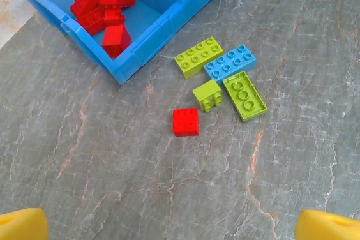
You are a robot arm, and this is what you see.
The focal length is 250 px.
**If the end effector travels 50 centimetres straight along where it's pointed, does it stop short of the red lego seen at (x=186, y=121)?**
No

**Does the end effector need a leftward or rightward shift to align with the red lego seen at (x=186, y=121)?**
Easy: right.

